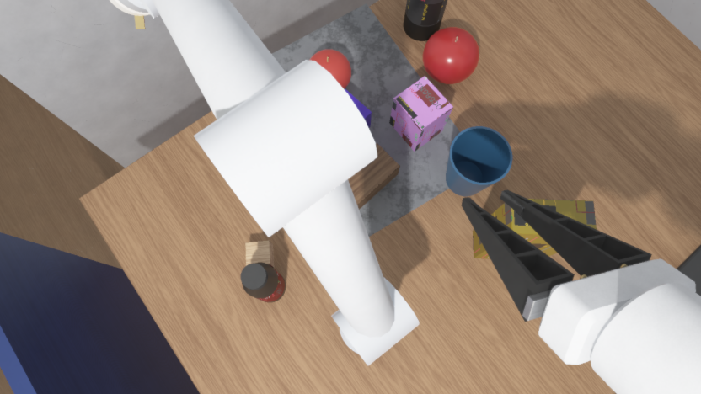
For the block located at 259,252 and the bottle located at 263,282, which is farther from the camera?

The block

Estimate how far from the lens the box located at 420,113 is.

Approx. 0.687 m

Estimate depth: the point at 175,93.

Approx. 1.188 m

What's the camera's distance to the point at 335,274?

Approx. 0.338 m

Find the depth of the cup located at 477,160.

Approx. 0.741 m

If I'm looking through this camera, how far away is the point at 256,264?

Approx. 0.587 m

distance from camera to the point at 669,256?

Approx. 0.720 m

